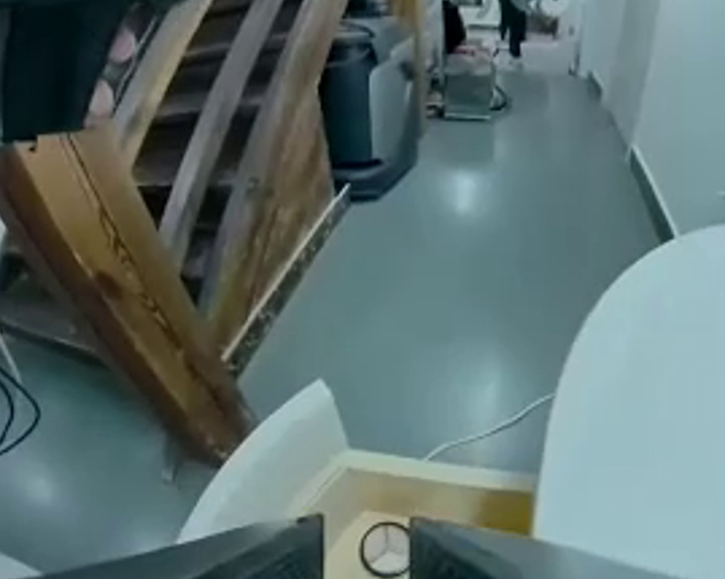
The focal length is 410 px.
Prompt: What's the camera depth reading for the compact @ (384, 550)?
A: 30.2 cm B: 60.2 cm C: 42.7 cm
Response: A: 30.2 cm

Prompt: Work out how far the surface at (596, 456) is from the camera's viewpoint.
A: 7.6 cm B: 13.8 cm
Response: B: 13.8 cm

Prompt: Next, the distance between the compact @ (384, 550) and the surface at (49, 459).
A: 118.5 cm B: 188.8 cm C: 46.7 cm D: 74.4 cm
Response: A: 118.5 cm

